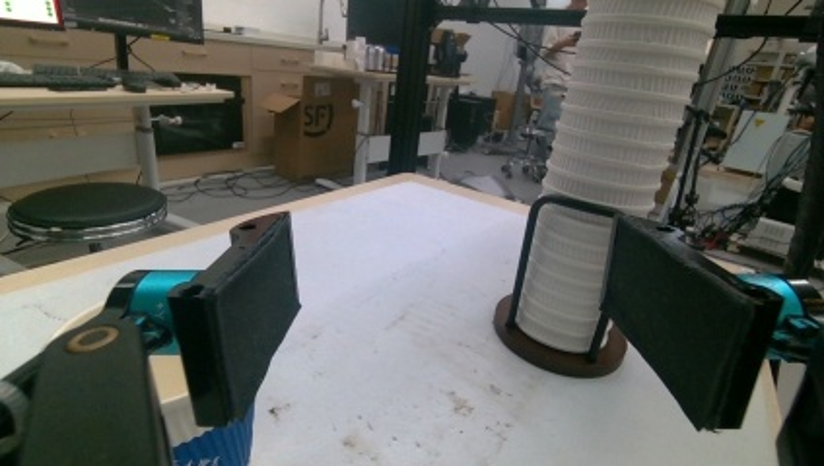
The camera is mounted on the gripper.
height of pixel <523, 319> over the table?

2.3cm

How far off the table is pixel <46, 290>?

0.0cm

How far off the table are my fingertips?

15.4cm

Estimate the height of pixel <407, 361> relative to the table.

0.0cm

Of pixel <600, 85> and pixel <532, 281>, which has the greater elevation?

pixel <600, 85>

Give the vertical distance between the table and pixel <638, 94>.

20.0cm

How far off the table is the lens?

20.2cm

